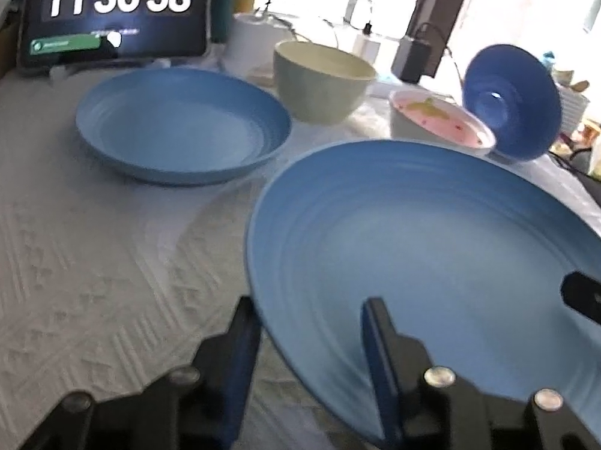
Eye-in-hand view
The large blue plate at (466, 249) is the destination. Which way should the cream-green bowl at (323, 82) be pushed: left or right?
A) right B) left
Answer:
A) right
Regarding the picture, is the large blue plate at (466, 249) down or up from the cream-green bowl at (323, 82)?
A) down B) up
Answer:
A) down
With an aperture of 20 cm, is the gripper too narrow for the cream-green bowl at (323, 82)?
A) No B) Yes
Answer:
A) No
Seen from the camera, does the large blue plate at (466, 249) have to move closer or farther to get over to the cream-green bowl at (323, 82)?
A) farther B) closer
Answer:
A) farther
